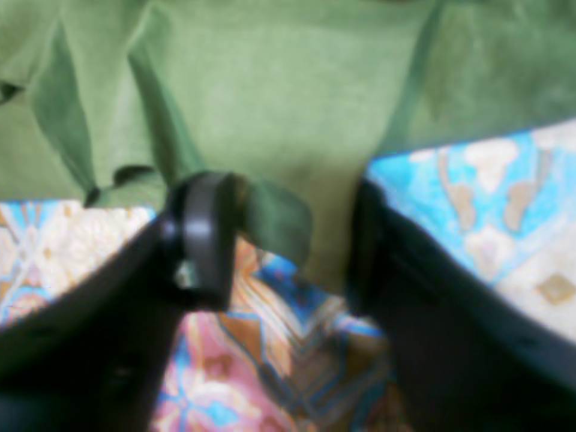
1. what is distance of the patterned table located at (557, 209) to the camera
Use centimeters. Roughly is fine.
9 cm
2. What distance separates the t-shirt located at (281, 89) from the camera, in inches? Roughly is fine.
4 in
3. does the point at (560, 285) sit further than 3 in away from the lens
yep
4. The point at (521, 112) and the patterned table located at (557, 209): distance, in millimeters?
30 mm
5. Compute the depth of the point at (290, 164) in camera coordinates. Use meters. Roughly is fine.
0.11 m
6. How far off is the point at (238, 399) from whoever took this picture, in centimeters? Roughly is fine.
14 cm
